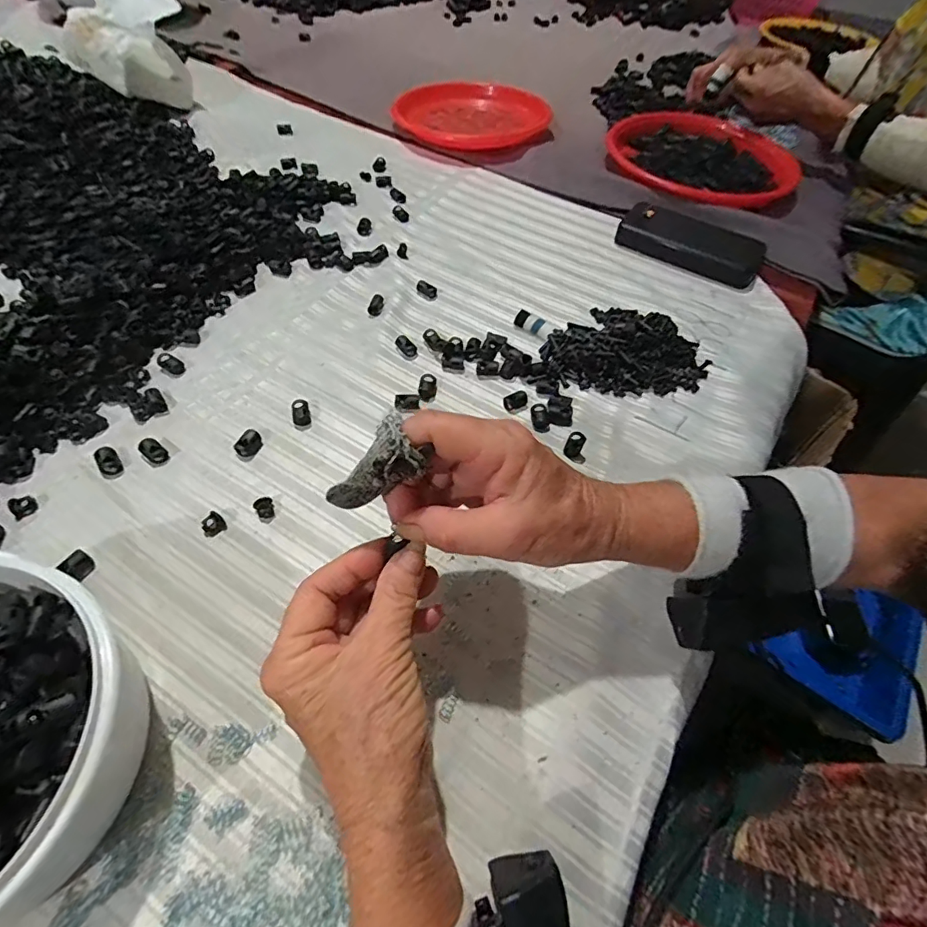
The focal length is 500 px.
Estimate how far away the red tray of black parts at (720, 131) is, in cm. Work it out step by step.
Edge pixels: (606, 131), (795, 191)
Actual size ≈ 23.6 cm
Size in pixels = sqrt((795 - 606)^2 + (191 - 131)^2) = 198 px
Distance = focal length * actual size / size in pixels = 500 * 23.6 / 198 = 59.6 cm
